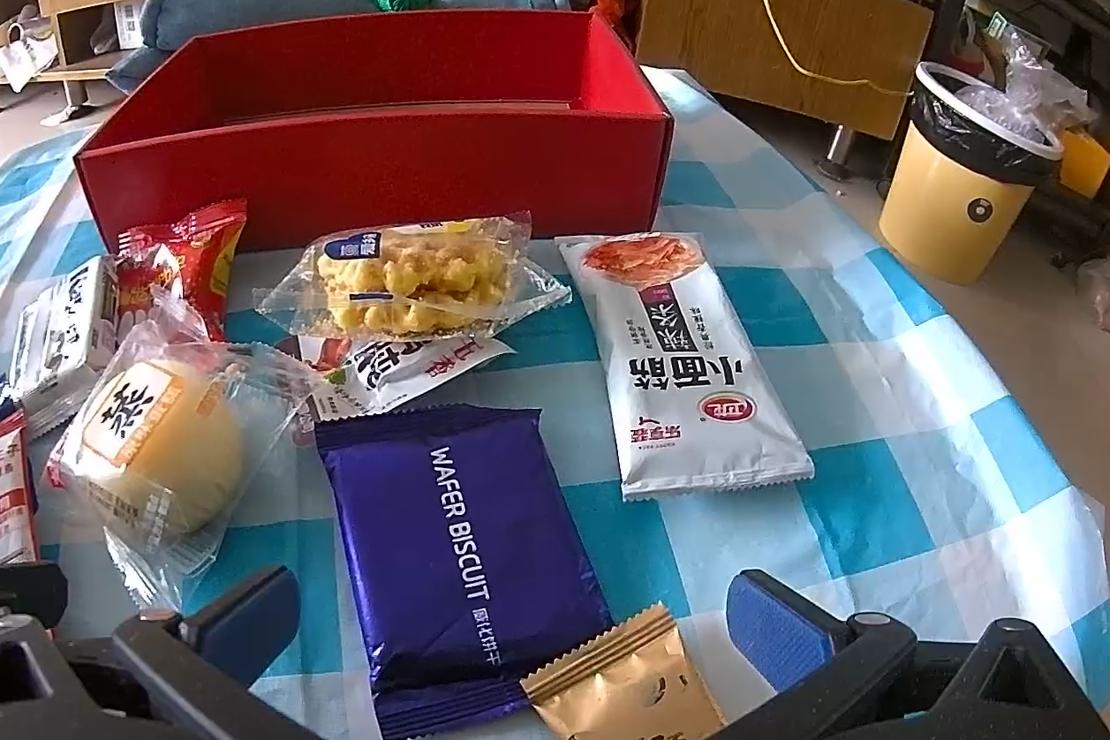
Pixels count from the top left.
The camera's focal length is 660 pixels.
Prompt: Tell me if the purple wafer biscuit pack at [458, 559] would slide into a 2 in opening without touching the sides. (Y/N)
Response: N

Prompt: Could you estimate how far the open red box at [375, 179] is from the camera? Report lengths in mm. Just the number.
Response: 273

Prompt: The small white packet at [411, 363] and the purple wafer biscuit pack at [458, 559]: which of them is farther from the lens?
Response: small white packet

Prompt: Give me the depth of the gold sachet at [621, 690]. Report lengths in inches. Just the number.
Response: 7.0

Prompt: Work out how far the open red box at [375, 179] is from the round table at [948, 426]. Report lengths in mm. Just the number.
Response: 280

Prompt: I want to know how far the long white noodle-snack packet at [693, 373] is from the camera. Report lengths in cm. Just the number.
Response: 23.1

